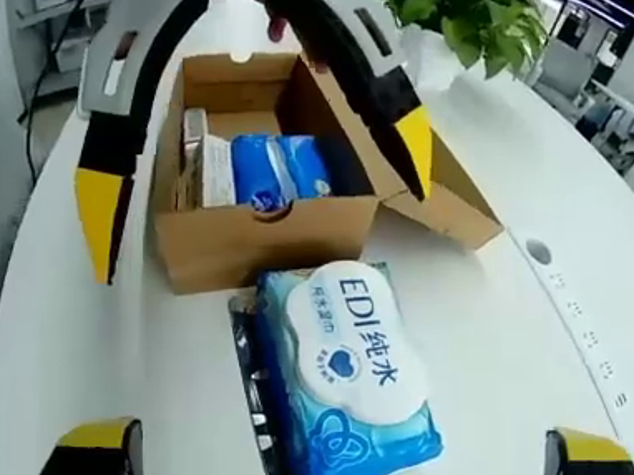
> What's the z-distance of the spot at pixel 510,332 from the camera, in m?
Looks like 0.289 m.
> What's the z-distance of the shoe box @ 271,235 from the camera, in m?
Looks like 0.239 m.
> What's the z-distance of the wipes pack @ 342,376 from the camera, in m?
Looks like 0.175 m.
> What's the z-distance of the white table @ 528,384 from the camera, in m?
Looks like 0.254 m.
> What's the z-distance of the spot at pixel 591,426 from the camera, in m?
Looks like 0.226 m.
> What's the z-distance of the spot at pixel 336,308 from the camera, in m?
Looks like 0.206 m.
